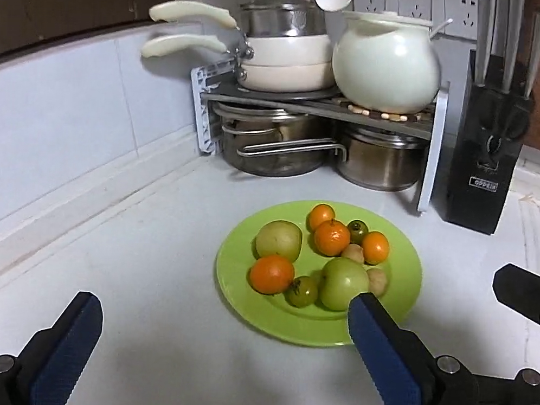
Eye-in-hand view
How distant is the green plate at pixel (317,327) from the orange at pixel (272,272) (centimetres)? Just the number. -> 6.5
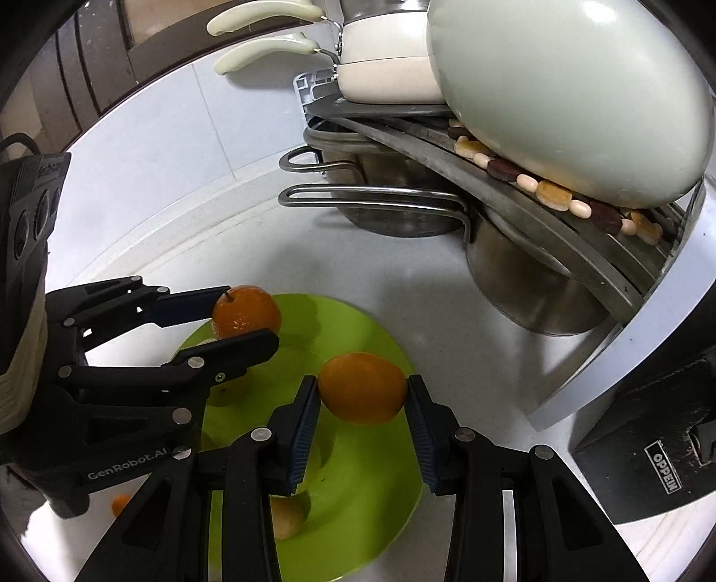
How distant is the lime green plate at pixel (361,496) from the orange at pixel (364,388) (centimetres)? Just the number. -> 8.2
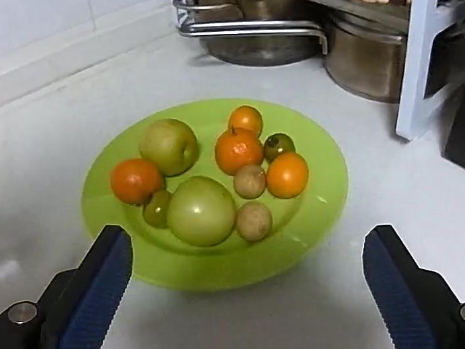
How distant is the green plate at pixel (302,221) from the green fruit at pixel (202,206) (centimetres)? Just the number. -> 7.4
